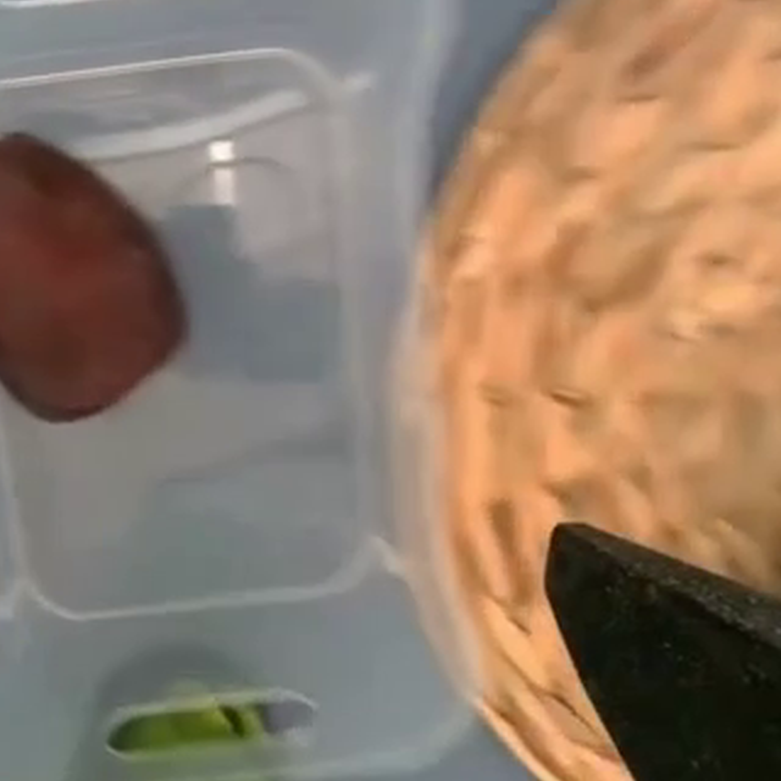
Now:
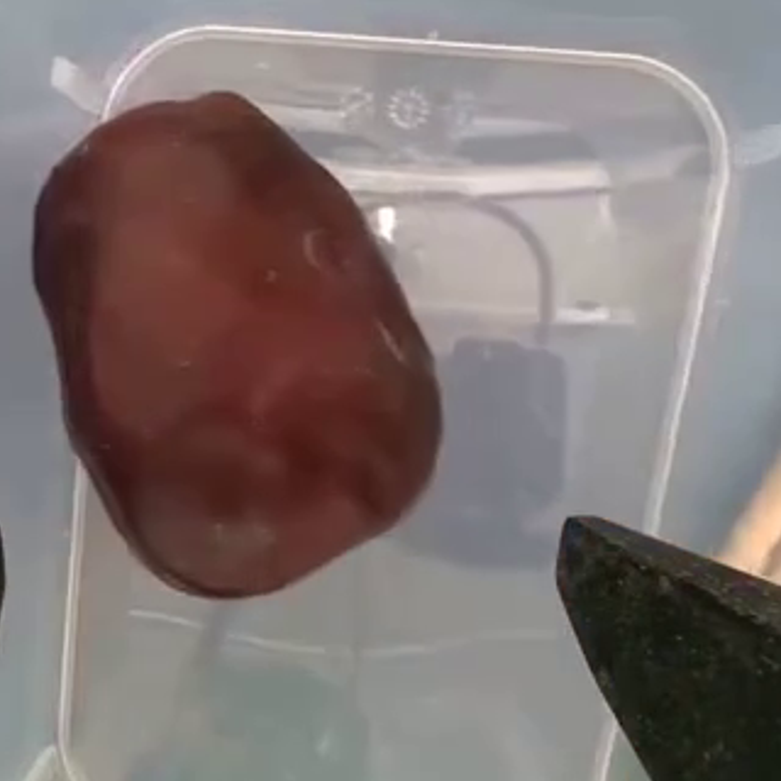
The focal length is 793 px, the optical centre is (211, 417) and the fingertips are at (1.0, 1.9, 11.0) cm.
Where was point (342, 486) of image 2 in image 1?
[133, 337]
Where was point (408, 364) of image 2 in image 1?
[155, 265]
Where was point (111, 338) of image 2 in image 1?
out of view
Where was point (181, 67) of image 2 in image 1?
out of view
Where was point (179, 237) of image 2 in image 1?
[8, 225]
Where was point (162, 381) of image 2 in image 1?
[17, 308]
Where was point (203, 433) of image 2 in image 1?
[48, 331]
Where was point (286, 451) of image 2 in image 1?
[96, 328]
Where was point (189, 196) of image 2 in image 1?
[8, 200]
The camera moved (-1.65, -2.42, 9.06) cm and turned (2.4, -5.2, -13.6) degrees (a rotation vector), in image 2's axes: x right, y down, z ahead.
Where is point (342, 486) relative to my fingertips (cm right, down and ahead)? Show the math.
Match in image 1: (133, 337)
Lens distortion: small
With the camera's turn undone = (133, 337) rotated by (-2.4, 5.2, 13.6) degrees = (222, 363)
Parallax in y = 363 − 486 = -123 px
Pixels from centre = 363 − 417 = -54 px
Depth = (focal length × move down − pixels from centre × move ahead) ÷ parallax = (793 × (-2.42) − (-54) × 9.06) ÷ (-123) = (-1919.06 − (-489.24)) ÷ (-123) = -1429.82 ÷ (-123) = 11.6 cm
Right of the camera = (x − centre x) × depth ÷ focal length = (342 − 211) × 11.6 ÷ 793 = 1.9 cm
Down from the camera = (y − centre y) × depth ÷ focal length = (486 − 417) × 11.6 ÷ 793 = 1.0 cm
Offset = (right, down, depth) − fingertips = (1.9, 1.0, 11.6) − (1.0, 1.9, 11.0) = (0.9, -0.9, 0.6) cm
Would the fingertips close on that exact spot? maybe
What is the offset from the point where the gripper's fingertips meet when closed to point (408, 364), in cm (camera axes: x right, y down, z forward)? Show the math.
Match in image 1: (155, 265)
Lens distortion: small
With the camera's turn undone = (155, 265) rotated by (-2.4, 5.2, 13.6) degrees = (260, 299)
Parallax in x = 260 − 408 = -148 px
Pixels from centre = 260 − 211 = 49 px
Depth = (focal length × move right − pixels from centre × move ahead) ÷ parallax = (793 × (-1.65) − 49 × 9.06) ÷ (-148) = (-1308.45 − 443.94) ÷ (-148) = -1752.39 ÷ (-148) = 11.8 cm
Right of the camera = (x − centre x) × depth ÷ focal length = (408 − 211) × 11.8 ÷ 793 = 2.9 cm
Down from the camera = (y − centre y) × depth ÷ focal length = (364 − 417) × 11.8 ÷ 793 = -0.8 cm
Offset = (right, down, depth) − fingertips = (2.9, -0.8, 11.8) − (1.0, 1.9, 11.0) = (1.9, -2.7, 0.8) cm
Would the fingertips close on that exact spot? no
